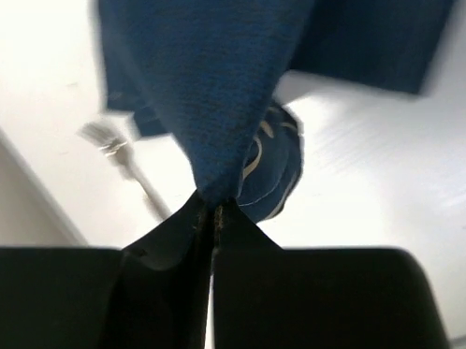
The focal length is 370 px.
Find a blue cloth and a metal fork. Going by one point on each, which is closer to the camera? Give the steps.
Blue cloth: at (218, 1), depth ~ 15.3 cm
Metal fork: at (116, 148), depth ~ 40.6 cm
Depths: 15.3 < 40.6
Closer to the camera: blue cloth
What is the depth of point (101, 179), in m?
0.434
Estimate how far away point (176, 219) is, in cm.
9.8
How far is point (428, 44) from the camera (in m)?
0.249
